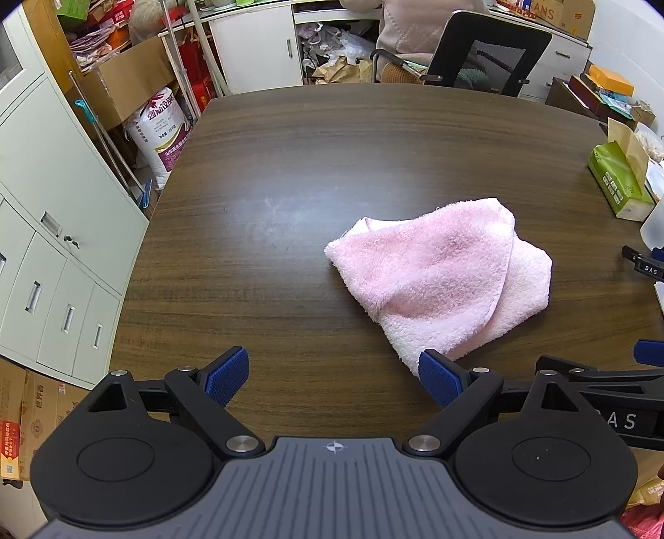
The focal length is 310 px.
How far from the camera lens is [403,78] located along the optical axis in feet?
2.863

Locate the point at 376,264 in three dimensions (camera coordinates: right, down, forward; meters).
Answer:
(0.042, -0.015, 0.301)

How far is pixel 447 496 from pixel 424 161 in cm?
44.2

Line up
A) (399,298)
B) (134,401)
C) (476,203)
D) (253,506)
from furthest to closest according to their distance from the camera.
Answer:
(476,203), (399,298), (134,401), (253,506)

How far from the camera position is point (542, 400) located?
0.228ft

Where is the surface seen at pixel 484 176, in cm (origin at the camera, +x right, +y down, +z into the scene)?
(22.0, -15.2, 39.7)

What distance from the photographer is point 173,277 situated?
35.0cm

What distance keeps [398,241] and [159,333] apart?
28.8cm

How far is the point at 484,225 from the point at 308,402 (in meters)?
0.267

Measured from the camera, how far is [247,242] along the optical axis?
36.5 centimetres

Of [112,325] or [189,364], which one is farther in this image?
[112,325]

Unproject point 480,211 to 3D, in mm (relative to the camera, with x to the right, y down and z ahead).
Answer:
(168, -79, 322)

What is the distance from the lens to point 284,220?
0.377 metres

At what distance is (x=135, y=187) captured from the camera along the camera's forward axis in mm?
1244

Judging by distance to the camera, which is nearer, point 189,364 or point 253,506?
point 253,506

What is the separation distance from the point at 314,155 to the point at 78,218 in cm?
96.7

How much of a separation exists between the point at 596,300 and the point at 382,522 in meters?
0.417

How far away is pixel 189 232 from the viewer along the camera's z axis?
1.252 ft

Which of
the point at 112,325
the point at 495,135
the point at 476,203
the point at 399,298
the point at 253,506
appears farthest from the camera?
the point at 112,325

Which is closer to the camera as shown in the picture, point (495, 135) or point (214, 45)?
point (495, 135)

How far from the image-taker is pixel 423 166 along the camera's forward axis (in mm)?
409

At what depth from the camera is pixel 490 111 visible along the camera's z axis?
48.2 centimetres

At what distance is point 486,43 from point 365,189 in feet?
2.391
